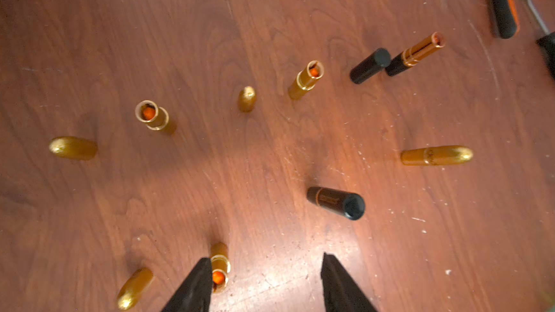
Lateral offset, tool tip to the gold cap at pixel (70, 147)? Give it in inches. No need to be exact. Digits only. Positive means right. -7
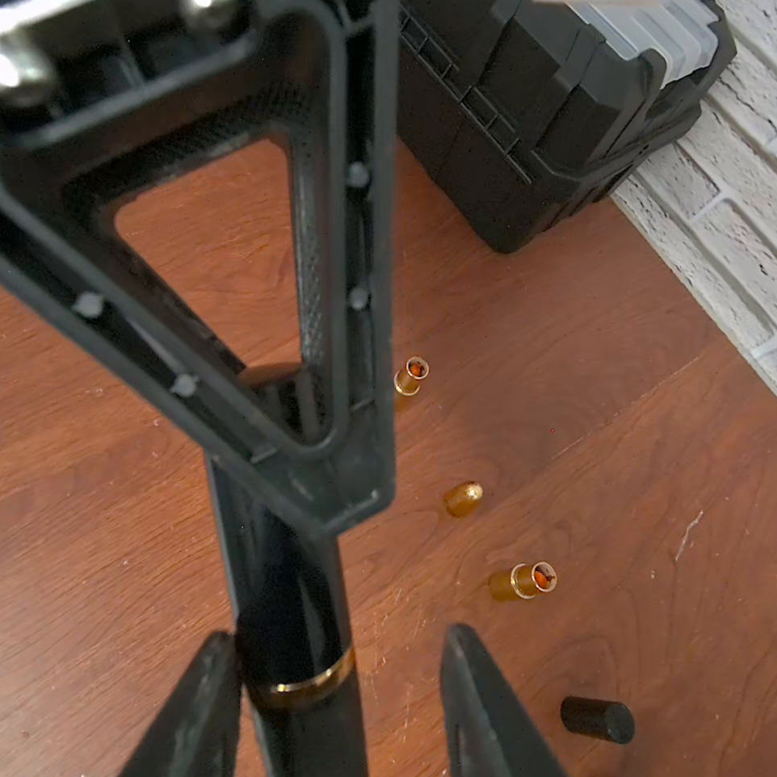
Lateral offset, tool tip to the gold tube at pixel (527, 580)? Give it in inches. No need to be exact. Digits only. Positive means right. 4
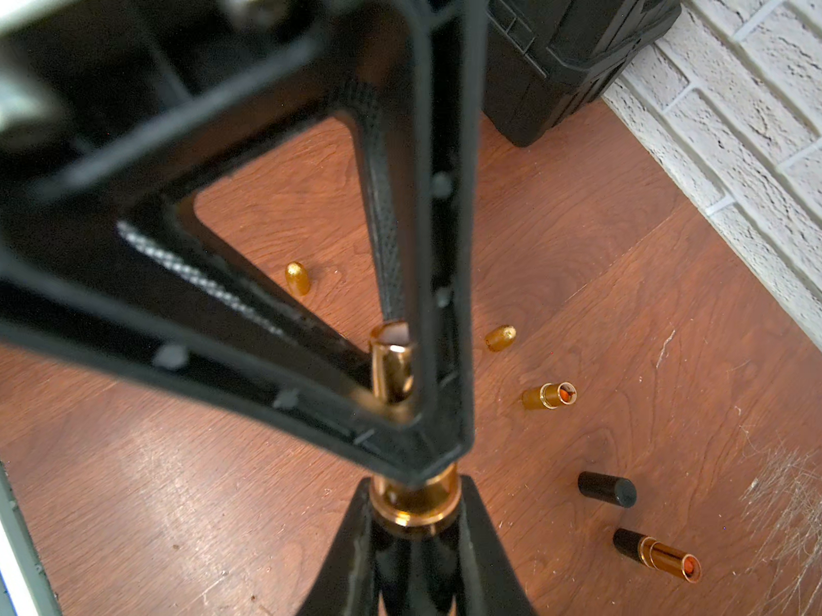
Lateral offset, tool tip to the gold tube at pixel (556, 394)? Give it in inches. No need to be exact. Digits only. Use signs: + is right. 4
